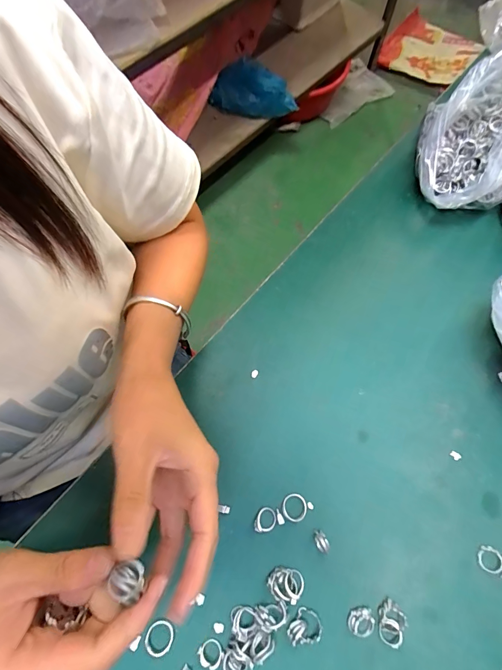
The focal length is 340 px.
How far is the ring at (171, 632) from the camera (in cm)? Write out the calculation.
Edge pixels: (159, 619), (159, 658)
Physical size ≈ 3.1 cm
Apparent size = 658 - 619 = 39 px
Depth = focal length * physical size / apparent size = 340 * 3.1 / 39 = 27.0 cm
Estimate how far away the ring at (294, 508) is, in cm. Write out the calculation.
Edge pixels: (294, 493), (294, 523)
Physical size ≈ 2.7 cm
Apparent size = 523 - 493 = 30 px
Depth = focal length * physical size / apparent size = 340 * 2.7 / 30 = 30.6 cm
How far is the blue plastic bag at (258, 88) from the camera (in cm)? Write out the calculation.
Edge pixels: (208, 102), (296, 102)
Physical size ≈ 27.8 cm
Apparent size = 296 - 208 = 88 px
Depth = focal length * physical size / apparent size = 340 * 27.8 / 88 = 107.4 cm
